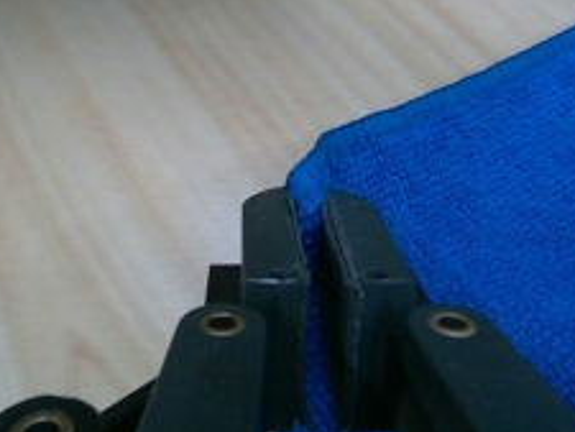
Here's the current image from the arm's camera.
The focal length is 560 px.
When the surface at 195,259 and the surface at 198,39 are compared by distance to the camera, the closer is the surface at 195,259.
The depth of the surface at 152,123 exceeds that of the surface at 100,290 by 2.2 centimeters.
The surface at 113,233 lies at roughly 13.3 centimeters from the camera.
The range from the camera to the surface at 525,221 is 11.8 centimeters.
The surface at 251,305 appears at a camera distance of 7.8 centimeters.
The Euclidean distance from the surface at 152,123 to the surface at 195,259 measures 4.2 centimeters.
